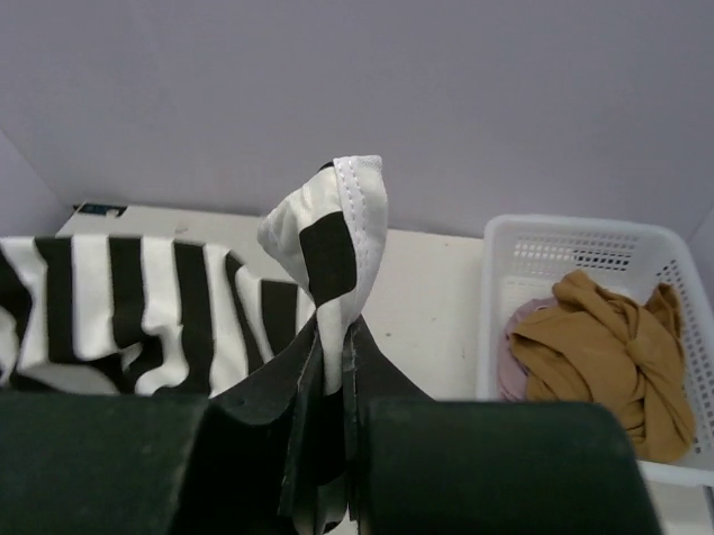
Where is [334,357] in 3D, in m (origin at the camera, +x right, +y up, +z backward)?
(-0.006, -0.023, -0.113)

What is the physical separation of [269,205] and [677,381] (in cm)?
68.6

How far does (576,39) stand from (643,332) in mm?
356

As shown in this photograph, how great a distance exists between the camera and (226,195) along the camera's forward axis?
848 millimetres

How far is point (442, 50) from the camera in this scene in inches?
21.86

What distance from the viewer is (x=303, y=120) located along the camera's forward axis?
26.88 inches

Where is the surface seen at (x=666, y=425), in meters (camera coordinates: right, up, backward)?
(0.344, -0.176, -0.482)

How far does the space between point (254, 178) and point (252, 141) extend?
0.269 ft

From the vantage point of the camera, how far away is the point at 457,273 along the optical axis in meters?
0.727

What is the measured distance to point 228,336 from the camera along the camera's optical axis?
11.93 inches

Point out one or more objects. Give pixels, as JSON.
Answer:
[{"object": "white mesh basket", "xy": [581, 239]}]

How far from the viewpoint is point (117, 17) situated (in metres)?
0.618

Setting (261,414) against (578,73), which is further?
(578,73)

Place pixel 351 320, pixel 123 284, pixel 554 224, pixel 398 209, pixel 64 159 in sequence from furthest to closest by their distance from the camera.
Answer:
pixel 64 159 → pixel 398 209 → pixel 554 224 → pixel 123 284 → pixel 351 320

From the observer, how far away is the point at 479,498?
29 mm

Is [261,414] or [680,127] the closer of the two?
[261,414]

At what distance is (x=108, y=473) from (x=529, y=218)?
681 mm

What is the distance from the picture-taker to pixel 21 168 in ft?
2.841
